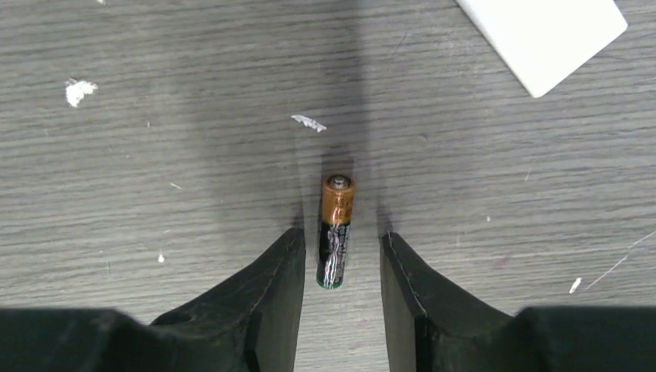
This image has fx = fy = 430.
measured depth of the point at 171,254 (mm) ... 157
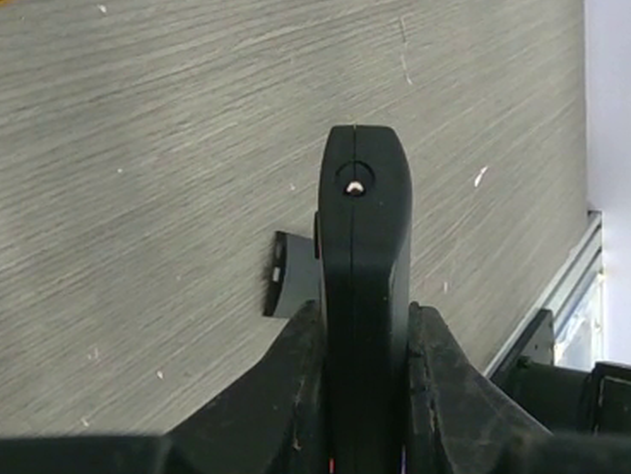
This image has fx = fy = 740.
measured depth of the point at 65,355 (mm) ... 247
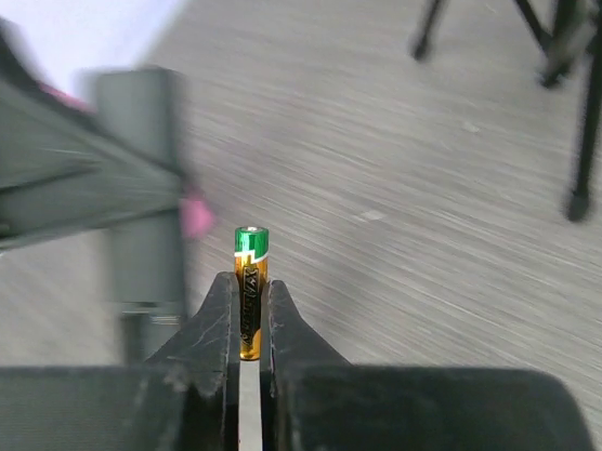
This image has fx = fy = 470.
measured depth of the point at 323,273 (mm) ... 422
